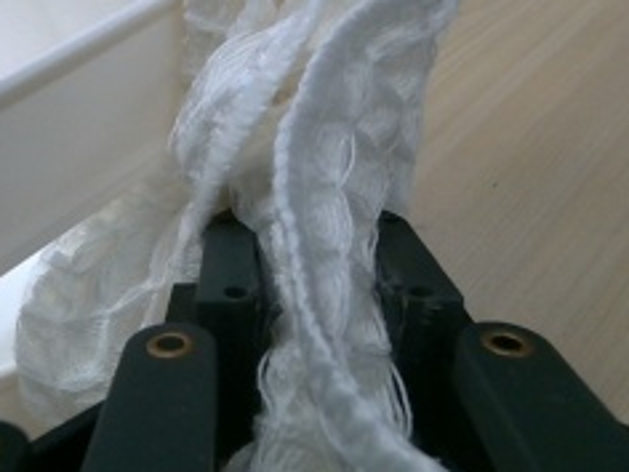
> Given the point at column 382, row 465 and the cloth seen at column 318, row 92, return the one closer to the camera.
The point at column 382, row 465 is the nearer one.
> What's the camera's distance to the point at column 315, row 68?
Roughly 87 mm from the viewpoint.
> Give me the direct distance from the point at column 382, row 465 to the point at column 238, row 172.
About 52 mm, straight-line.
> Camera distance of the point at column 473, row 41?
Around 330 mm.
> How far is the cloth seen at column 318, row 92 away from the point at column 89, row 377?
Looks like 79 mm.
